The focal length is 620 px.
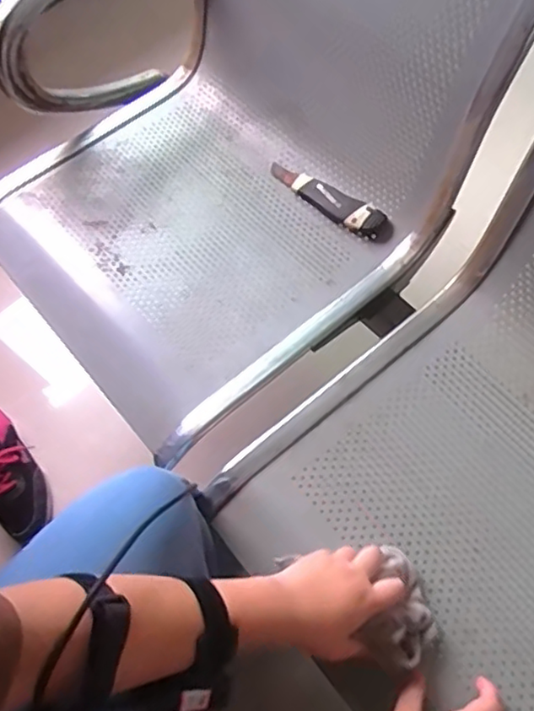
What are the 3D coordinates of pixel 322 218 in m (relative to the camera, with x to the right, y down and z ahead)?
(0.077, -0.190, 0.846)

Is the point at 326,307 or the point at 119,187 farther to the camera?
the point at 119,187

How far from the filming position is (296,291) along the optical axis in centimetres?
79.4

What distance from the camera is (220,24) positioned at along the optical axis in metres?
0.951

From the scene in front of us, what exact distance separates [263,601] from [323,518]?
0.182 metres

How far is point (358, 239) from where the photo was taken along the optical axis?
0.825 m

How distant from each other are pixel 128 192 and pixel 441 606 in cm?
68.5

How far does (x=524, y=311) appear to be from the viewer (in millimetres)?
720

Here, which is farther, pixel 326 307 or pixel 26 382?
pixel 26 382

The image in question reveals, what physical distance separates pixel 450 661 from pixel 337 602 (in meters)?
0.154

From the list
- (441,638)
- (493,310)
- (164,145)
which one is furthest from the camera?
(164,145)

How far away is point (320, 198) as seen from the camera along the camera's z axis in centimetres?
84.8

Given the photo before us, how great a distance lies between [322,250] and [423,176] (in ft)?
0.519

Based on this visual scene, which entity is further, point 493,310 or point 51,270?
point 51,270

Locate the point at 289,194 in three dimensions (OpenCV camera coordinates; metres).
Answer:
(0.032, -0.229, 0.871)

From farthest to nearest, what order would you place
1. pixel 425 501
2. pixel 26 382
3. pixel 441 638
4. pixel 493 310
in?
pixel 26 382, pixel 493 310, pixel 425 501, pixel 441 638

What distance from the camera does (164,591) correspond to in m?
0.450

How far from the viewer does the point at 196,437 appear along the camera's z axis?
709mm

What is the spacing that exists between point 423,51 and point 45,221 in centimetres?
66.6

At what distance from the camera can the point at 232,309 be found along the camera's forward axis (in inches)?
31.04

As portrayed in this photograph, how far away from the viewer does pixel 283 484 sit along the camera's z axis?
0.681 metres

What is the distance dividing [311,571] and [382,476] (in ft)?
0.552

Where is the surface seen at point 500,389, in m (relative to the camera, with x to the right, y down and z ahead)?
(0.270, 0.039, 0.715)
